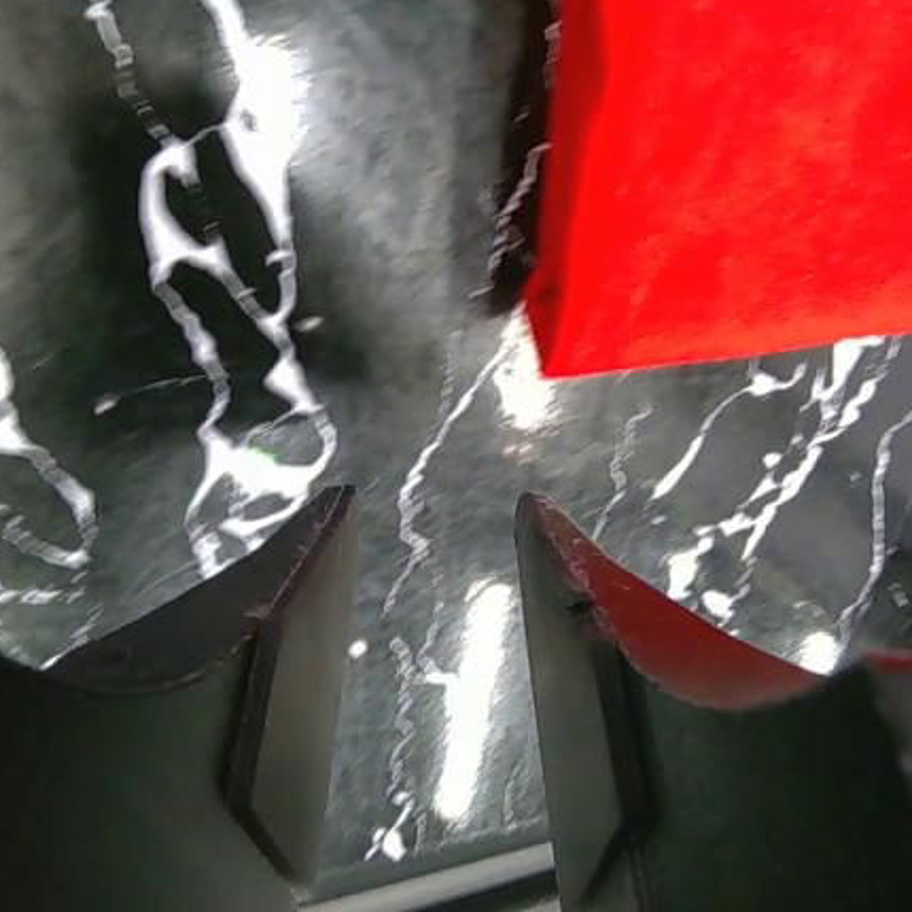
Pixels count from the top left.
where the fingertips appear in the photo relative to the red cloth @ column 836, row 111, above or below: below
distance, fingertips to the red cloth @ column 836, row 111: 11.0 centimetres
